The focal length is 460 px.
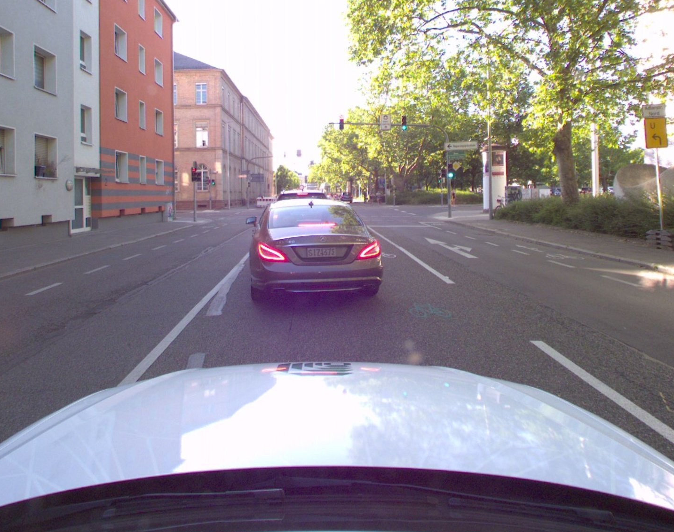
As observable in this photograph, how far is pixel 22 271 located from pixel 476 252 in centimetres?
1060

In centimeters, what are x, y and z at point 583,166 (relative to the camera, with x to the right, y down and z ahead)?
(2990, -1227, 5666)

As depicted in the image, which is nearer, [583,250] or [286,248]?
[286,248]

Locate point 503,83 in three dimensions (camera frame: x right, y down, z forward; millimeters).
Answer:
(7852, -8574, 21190)

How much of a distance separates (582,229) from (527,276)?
29.0 ft

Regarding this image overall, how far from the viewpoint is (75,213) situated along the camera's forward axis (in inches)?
614

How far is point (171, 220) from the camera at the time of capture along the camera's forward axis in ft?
85.0

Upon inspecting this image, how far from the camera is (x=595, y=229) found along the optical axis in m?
15.1

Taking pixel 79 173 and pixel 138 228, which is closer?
pixel 79 173

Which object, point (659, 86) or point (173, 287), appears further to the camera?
point (659, 86)

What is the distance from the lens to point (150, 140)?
73.9 ft

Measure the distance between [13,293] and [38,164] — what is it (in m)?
7.83

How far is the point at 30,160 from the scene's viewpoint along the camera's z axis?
12.8 m

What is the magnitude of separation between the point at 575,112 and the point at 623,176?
16.1ft

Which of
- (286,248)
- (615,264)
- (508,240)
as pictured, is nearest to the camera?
(286,248)

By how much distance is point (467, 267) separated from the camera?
9549 millimetres

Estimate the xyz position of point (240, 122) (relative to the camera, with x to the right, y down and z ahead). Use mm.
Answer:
(-11878, -17158, 52605)

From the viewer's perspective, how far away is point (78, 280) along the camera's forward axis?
28.1ft

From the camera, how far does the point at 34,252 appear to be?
39.2 ft

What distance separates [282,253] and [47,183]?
12.0 meters

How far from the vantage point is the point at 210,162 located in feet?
141

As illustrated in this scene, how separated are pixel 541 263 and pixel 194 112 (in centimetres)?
3945

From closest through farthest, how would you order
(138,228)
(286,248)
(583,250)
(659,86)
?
1. (286,248)
2. (583,250)
3. (659,86)
4. (138,228)
